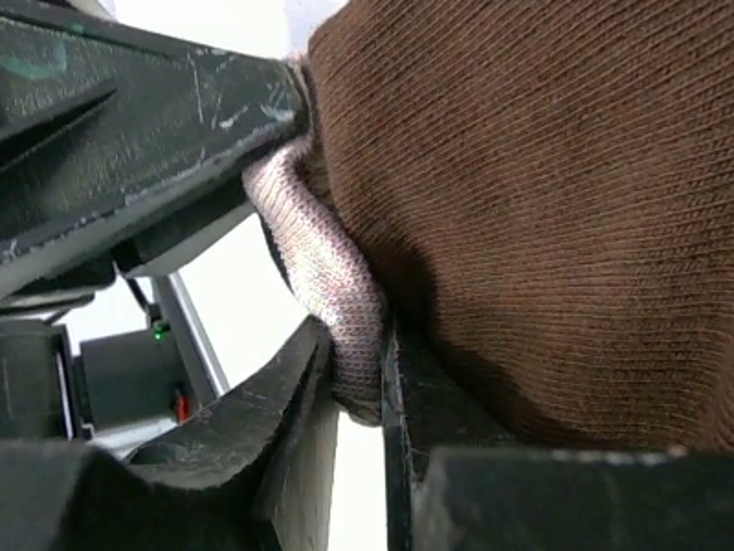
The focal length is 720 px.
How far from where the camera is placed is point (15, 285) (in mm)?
146

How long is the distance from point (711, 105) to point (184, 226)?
126mm

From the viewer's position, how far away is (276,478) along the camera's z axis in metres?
0.065

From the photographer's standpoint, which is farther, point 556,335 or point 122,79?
point 122,79

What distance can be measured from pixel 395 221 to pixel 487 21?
0.039m

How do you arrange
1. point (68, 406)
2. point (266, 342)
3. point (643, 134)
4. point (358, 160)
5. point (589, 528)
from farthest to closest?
point (68, 406) → point (266, 342) → point (358, 160) → point (643, 134) → point (589, 528)

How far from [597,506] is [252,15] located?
234 mm

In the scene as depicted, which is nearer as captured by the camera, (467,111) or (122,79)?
(467,111)

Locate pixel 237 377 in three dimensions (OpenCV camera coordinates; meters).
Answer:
(-0.067, 0.052, 0.382)

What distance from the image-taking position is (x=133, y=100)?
0.133 metres

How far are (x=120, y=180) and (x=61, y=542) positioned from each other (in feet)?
0.367

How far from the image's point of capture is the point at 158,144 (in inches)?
5.21

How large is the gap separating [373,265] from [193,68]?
0.048 meters

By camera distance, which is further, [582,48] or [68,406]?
[68,406]

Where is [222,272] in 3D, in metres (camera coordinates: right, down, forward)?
(-0.073, -0.002, 0.369)

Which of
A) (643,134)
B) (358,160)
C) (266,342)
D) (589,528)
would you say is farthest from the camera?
(266,342)

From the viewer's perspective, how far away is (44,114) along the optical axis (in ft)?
0.444

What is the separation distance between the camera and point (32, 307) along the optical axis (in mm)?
169

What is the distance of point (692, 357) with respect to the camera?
0.087 metres

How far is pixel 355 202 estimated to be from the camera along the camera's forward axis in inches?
4.94

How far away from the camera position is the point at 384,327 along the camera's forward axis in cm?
12.7

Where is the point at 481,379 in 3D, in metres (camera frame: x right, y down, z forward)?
(0.019, 0.017, 0.121)

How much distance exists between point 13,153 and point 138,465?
9.4 centimetres
